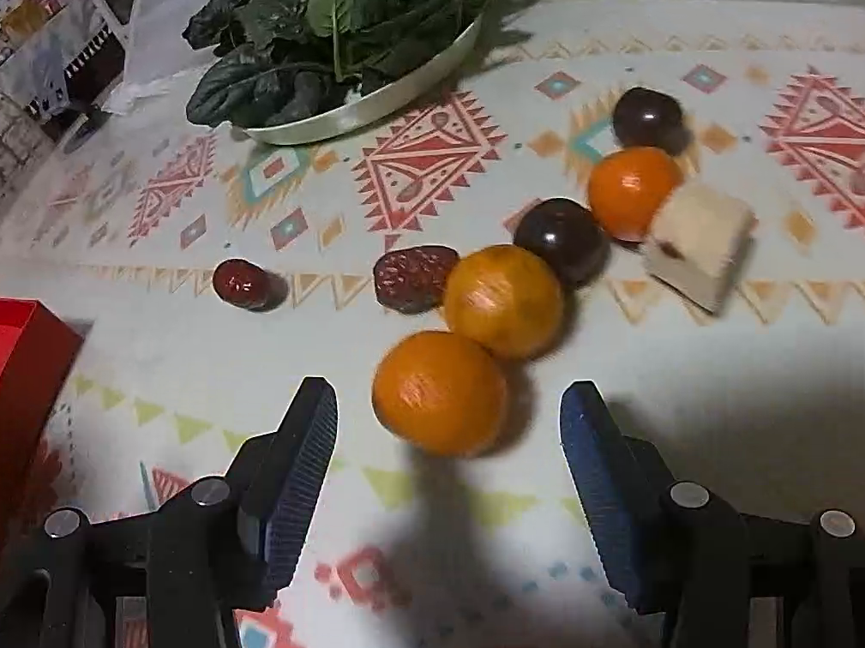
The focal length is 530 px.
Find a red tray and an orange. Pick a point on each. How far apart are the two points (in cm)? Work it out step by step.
Red tray: pixel (8, 360), depth ≈ 19.2 cm
Orange: pixel (441, 391), depth ≈ 12.1 cm
Offset across the image ≈ 21.9 cm
Depth offset = 19.2 - 12.1 = 7.1 cm
Total distance = sqrt(offset across the image^2 + depth offset^2) = sqrt(21.9^2 + 7.1^2) = 23.0 cm
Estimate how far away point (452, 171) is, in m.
0.223
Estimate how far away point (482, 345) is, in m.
0.140
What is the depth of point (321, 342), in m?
0.185
